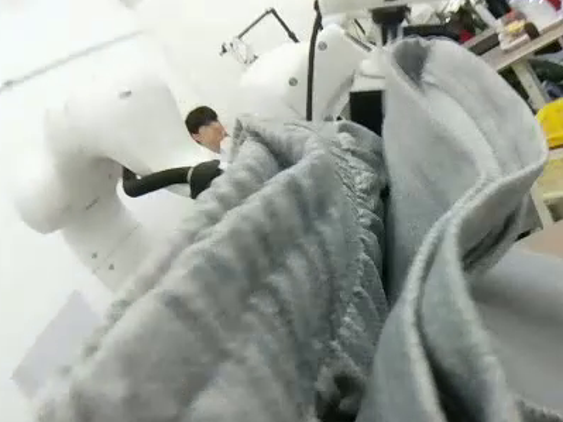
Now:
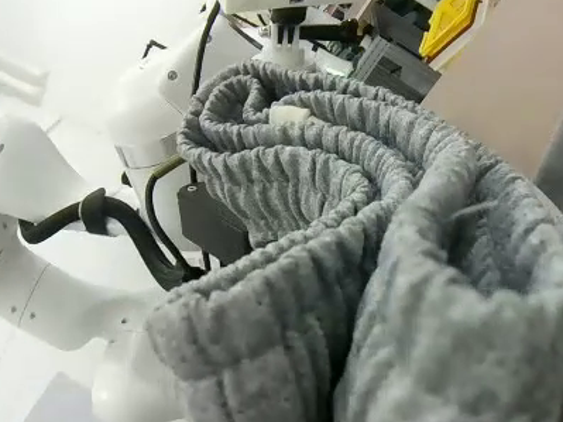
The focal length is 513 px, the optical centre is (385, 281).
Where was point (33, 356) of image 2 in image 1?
[29, 243]
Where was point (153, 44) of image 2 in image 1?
[272, 13]
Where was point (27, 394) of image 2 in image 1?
[9, 276]
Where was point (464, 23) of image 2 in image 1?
out of view
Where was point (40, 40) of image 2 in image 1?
out of view
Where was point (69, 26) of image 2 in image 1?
out of view
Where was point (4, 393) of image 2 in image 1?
out of view
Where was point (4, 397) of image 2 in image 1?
out of view
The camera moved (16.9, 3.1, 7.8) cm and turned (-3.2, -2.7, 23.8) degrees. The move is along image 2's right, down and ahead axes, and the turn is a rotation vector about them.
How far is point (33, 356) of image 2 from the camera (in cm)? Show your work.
Match in image 1: (29, 243)
Lens distortion: too large to triangulate
Depth: about 242.0 cm
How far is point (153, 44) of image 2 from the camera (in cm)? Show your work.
Match in image 1: (272, 13)
Lens distortion: too large to triangulate
Depth: about 215.7 cm
